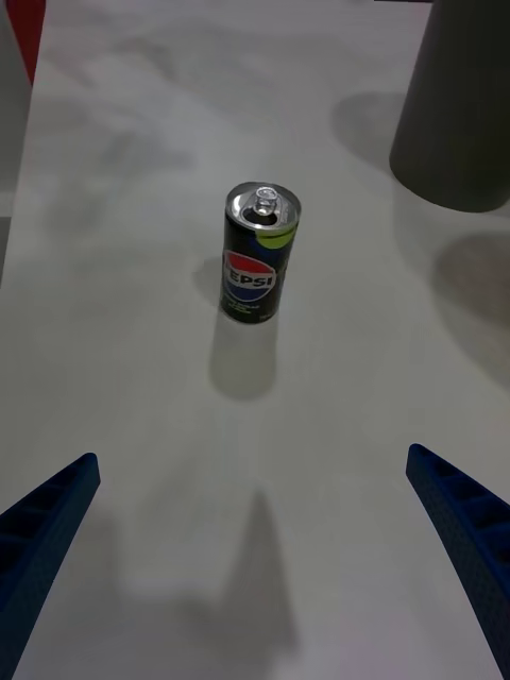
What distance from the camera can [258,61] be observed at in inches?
25.37

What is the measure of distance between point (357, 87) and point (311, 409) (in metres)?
0.551

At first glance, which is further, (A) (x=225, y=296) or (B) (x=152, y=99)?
(B) (x=152, y=99)

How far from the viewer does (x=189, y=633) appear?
0.220 metres

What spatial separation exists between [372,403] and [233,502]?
130 mm

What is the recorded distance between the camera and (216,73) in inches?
23.73

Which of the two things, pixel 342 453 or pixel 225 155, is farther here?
pixel 225 155

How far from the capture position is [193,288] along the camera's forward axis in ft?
1.188

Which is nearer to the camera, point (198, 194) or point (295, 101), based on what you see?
point (198, 194)

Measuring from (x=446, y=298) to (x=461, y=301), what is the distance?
0.049 ft

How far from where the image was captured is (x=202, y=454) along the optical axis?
0.278 m

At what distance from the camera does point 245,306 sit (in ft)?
1.069

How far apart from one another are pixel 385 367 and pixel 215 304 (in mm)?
150

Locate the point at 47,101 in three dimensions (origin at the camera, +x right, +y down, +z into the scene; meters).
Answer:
(-0.253, -0.301, 0.512)

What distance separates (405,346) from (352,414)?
3.41 inches

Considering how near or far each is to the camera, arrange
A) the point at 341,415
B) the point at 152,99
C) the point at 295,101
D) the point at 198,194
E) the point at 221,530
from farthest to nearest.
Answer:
the point at 295,101
the point at 152,99
the point at 198,194
the point at 341,415
the point at 221,530

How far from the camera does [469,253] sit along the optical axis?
434 millimetres

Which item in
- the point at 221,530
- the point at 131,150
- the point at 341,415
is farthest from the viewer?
the point at 131,150

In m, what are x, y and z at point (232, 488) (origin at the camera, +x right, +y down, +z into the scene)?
(-0.012, 0.093, 0.267)

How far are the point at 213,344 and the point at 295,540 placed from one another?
15.3 cm

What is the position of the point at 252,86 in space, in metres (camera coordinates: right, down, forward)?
(0.003, -0.367, 0.592)

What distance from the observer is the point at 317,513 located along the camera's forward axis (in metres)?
0.265

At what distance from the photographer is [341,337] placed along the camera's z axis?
13.83 inches
